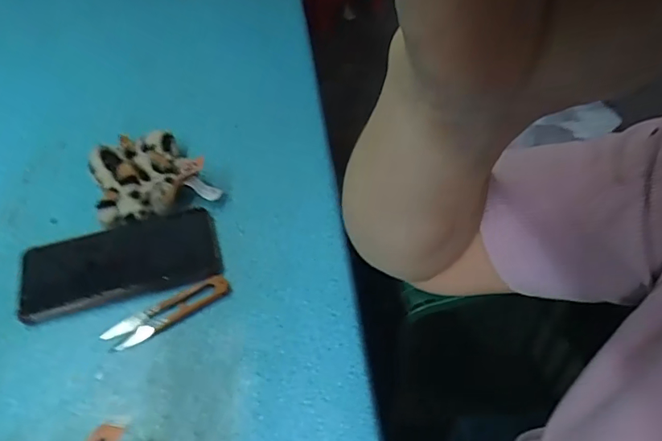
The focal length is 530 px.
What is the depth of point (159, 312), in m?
0.432
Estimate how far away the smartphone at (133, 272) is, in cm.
46.6
